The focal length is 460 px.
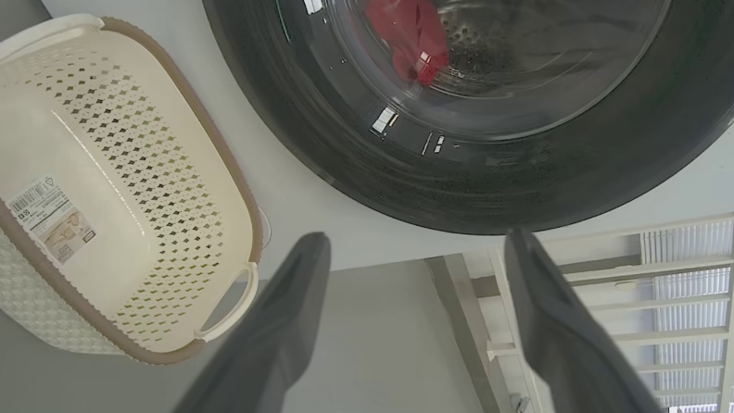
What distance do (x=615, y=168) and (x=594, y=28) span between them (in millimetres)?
134

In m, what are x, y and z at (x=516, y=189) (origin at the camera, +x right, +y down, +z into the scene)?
(0.146, -0.015, 0.429)

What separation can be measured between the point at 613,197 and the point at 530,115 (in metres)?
0.113

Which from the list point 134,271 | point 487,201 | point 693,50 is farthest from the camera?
point 134,271

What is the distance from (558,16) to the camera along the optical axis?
1.343 feet

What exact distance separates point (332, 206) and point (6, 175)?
0.317 metres

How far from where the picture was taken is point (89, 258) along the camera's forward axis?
20.72 inches

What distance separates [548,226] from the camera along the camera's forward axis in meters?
0.432

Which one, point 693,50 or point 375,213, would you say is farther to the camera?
point 375,213

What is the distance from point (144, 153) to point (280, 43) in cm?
22.6

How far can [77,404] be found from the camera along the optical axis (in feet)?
1.641

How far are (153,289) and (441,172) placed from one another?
351mm

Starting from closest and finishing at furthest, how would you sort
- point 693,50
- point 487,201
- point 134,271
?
point 693,50 < point 487,201 < point 134,271

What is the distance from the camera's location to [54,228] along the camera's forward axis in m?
0.493

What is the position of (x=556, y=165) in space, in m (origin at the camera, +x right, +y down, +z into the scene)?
(0.180, -0.038, 0.412)

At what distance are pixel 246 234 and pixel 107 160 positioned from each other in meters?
0.174

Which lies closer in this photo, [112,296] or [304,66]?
[304,66]

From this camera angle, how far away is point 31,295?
1.140ft

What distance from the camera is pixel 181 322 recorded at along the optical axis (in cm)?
48.5

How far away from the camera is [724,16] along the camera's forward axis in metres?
0.305

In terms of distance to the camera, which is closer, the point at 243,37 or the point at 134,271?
the point at 243,37

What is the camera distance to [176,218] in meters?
0.561

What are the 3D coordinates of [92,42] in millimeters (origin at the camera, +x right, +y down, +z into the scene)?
(-254, -152, 426)
